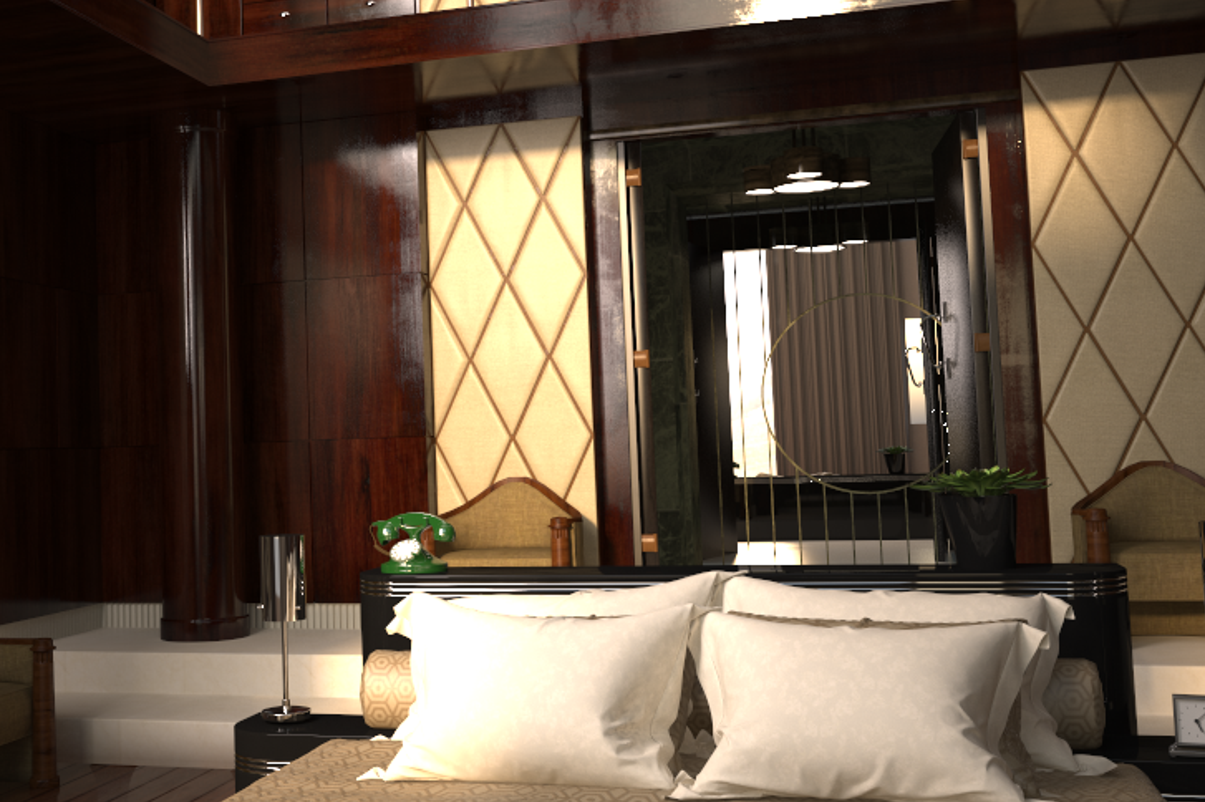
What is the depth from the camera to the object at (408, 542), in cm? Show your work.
Edge pixels: (371, 534), (455, 534)
Real size parallel to the image plane ≈ 19.1 cm
Size in pixels = 455 - 371 = 84 px
Focal length ≈ 1470 px
Depth = focal length · real size / size in pixels = 1470 · 19.1 / 84 = 334.3 cm
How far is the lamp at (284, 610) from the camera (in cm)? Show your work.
Edge pixels: (285, 534), (285, 723)
Real size parallel to the image plane ≈ 40.4 cm
Size in pixels = 723 - 534 = 189 px
Depth = focal length · real size / size in pixels = 1470 · 40.4 / 189 = 314.2 cm
